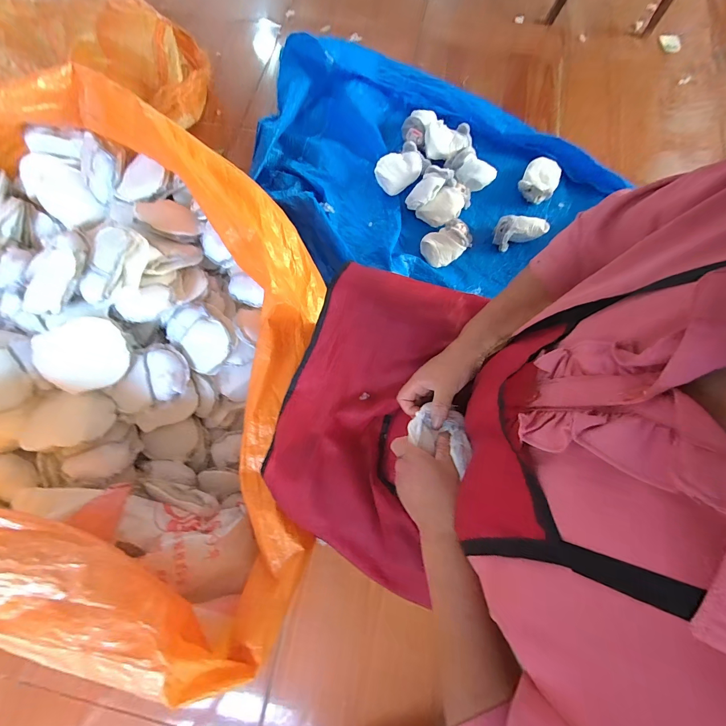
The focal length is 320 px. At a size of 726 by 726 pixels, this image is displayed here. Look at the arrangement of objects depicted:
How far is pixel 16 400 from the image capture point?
0.673 meters

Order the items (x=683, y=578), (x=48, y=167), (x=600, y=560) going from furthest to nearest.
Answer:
(x=48, y=167) → (x=600, y=560) → (x=683, y=578)

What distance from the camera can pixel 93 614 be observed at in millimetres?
444

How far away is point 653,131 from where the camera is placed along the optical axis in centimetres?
124.4

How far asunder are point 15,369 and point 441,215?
116.5 centimetres

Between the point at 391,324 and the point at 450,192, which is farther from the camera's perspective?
the point at 450,192

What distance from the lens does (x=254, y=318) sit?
0.791 meters

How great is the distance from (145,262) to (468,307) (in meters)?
0.675

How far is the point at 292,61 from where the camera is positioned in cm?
115.4

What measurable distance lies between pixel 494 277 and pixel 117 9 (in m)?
1.491

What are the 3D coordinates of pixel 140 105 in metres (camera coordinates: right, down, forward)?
(-0.481, -0.557, 0.695)

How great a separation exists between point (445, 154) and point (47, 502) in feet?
4.729

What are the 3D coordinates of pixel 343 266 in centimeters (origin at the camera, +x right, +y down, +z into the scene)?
(-6.4, -31.5, 105.6)

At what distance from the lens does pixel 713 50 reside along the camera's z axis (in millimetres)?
1258

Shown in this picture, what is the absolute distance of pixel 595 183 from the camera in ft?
3.520

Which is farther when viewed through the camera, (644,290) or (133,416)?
(133,416)

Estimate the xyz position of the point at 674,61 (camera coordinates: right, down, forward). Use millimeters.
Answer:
(1225, -1185, 1266)

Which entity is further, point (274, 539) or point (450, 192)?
point (450, 192)

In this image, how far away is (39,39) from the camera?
1100 millimetres

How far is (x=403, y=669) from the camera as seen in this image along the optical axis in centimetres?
84.4

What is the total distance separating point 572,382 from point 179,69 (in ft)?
5.201

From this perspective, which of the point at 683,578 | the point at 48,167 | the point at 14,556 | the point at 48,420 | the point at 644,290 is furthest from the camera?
the point at 48,167

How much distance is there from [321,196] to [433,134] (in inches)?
18.04
